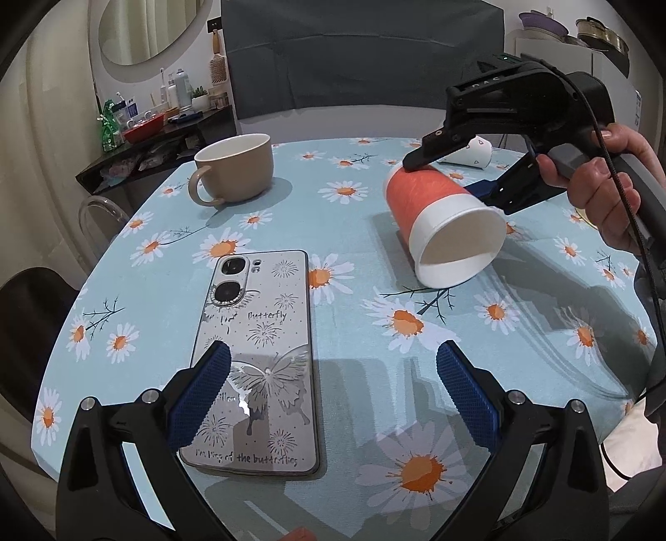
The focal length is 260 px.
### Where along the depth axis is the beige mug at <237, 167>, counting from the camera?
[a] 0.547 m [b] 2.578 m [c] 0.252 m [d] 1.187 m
c

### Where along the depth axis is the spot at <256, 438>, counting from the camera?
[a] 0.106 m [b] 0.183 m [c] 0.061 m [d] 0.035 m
a

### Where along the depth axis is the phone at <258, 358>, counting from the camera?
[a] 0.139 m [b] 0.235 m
a

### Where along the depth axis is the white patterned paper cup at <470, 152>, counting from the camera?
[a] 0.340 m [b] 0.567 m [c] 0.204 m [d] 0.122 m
a

